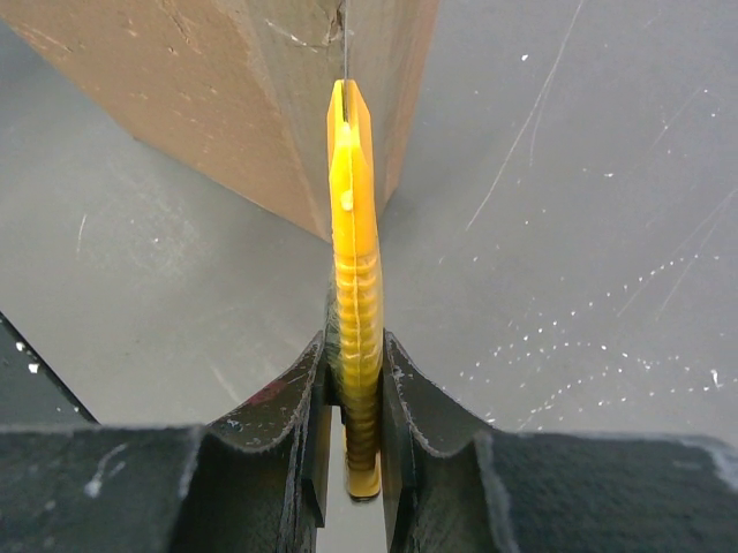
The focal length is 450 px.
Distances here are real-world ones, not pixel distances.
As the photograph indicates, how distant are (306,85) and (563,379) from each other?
25.7cm

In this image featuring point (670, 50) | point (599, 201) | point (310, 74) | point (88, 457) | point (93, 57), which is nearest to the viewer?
point (88, 457)

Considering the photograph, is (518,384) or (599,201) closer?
(518,384)

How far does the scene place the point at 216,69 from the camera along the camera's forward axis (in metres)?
0.158

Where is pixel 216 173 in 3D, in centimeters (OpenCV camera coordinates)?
(-9.9, -6.9, 29.2)

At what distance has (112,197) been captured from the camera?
0.311 m

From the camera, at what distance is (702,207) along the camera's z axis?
0.336m

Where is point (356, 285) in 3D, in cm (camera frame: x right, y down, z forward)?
(-0.3, 0.1, 10.5)

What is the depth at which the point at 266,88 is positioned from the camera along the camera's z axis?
0.151m

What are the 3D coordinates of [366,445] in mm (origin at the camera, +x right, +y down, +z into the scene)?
(-1, 42, 115)

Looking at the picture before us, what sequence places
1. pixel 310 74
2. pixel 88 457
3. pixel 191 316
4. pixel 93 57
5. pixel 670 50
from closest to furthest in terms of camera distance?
pixel 88 457, pixel 310 74, pixel 93 57, pixel 191 316, pixel 670 50

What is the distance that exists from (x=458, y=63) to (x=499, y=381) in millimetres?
241

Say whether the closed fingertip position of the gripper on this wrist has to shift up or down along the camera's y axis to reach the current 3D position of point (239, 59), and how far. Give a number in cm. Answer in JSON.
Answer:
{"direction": "up", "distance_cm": 9.1}

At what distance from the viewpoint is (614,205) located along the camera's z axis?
1.089 feet

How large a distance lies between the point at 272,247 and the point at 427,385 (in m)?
0.223

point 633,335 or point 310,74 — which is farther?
point 633,335

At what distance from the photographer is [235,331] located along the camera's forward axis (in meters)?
0.298

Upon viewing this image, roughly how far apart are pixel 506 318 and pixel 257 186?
0.609ft

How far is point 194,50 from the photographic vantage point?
153 mm

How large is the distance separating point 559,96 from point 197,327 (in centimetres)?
31.8

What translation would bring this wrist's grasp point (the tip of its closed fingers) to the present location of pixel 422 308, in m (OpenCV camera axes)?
(0.040, -0.001, 0.159)

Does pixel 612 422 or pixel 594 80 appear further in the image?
pixel 594 80

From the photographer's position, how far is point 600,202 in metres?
0.332

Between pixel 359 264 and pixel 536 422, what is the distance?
245mm

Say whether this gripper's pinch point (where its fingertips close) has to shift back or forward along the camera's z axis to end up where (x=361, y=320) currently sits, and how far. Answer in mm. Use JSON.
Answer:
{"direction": "back", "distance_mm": 41}

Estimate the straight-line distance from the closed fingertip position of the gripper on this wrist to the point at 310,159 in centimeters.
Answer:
8.5

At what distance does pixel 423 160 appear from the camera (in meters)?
0.330
